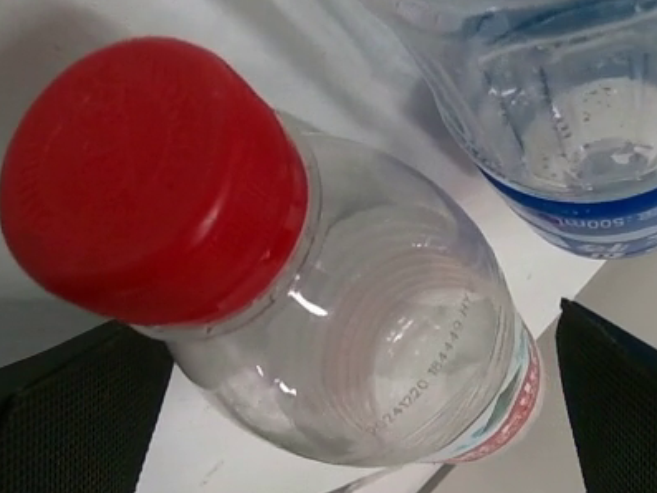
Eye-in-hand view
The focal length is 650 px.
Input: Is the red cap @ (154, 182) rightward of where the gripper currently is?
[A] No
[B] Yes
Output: [A]
